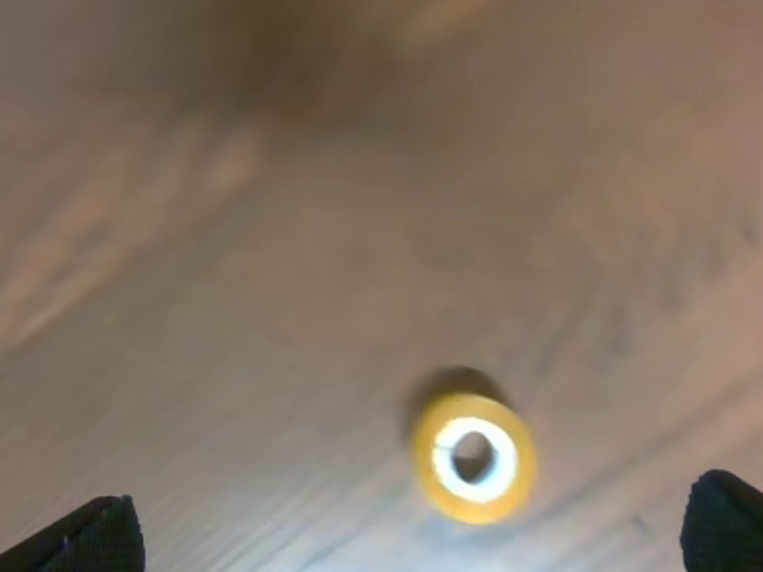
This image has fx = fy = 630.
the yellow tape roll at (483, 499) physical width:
5.5 cm.
